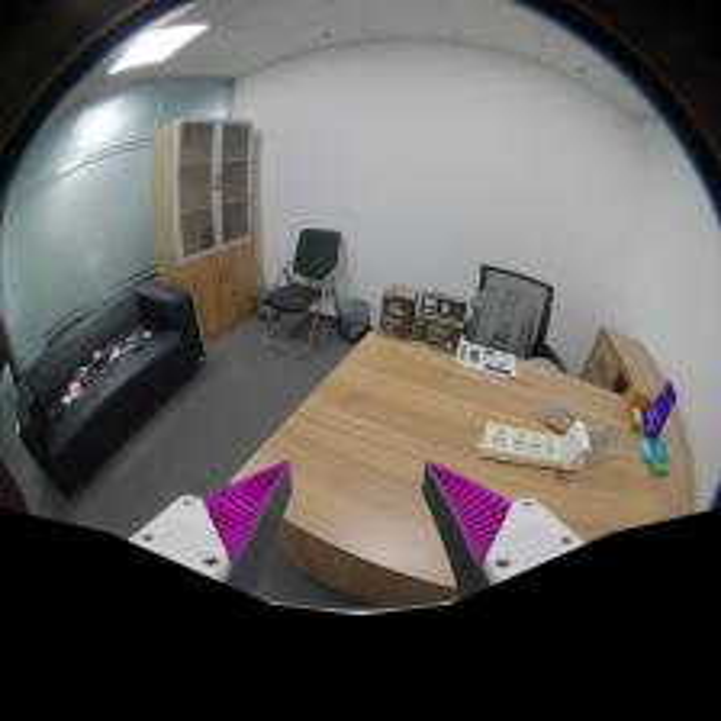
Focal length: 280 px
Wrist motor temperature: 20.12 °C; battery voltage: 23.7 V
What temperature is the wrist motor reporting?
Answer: 20.12 °C
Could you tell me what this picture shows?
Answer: An open, empty gripper faces a wooden desk with a power strip and boxes on it, in an office with a black sofa, chairs and a glass-doored cabinet.
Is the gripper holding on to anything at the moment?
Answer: No, it's empty.
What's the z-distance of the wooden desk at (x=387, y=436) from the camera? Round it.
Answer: 0.6 metres
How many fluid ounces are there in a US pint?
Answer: 16 US fluid ounces
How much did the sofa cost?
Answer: I can't tell its price from a photo.
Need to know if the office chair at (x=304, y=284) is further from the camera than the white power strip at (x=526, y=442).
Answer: Yep
